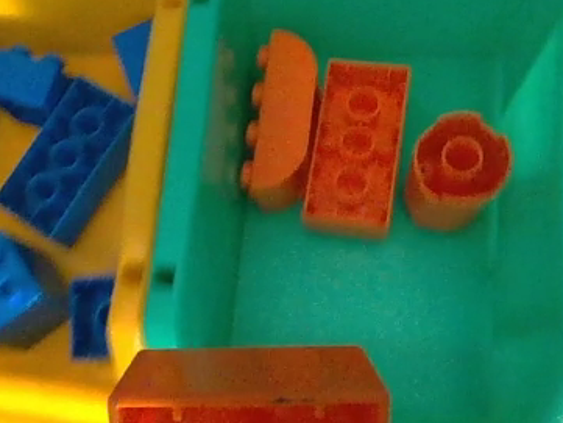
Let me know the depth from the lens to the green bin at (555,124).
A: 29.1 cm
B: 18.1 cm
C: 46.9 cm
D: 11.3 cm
B
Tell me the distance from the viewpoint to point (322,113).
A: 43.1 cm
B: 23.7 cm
B
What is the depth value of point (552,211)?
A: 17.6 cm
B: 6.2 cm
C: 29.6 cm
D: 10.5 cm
A
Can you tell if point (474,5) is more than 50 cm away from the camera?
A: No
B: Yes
A
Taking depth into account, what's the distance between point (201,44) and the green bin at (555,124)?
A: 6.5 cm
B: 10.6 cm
B
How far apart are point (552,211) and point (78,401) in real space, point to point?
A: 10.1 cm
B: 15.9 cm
B
